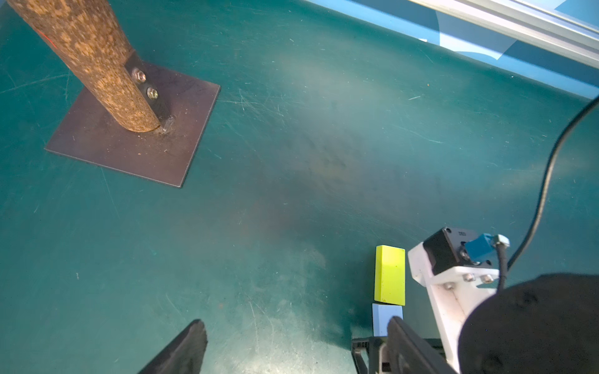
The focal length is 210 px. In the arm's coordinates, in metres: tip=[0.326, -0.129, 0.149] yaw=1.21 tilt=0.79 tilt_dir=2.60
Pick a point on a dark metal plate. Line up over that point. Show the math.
Dark metal plate: at (130, 136)
Going straight down, the gripper lands at: (272, 289)
Offset right in the picture ≈ -0.169 m
Offset up in the picture ≈ 0.156 m
Picture right, in the arm's axes = (cos(yaw), sin(yaw)) = (cos(1.21), sin(1.21)) = (0.353, 0.936)
Picture up, in the arm's axes = (-sin(yaw), cos(yaw)) = (-0.936, 0.353)
Move = offset right * picture right + offset up * picture up = -0.169 * (0.353, 0.936) + 0.156 * (-0.936, 0.353) = (-0.206, -0.103) m
New position = tip + move = (0.326, -0.129) + (-0.206, -0.103) = (0.120, -0.232) m
Distance to move = sqrt((-0.206)^2 + (-0.103)^2) = 0.230 m
Already lined up (within 0.02 m)? 0.230 >= 0.02, so no
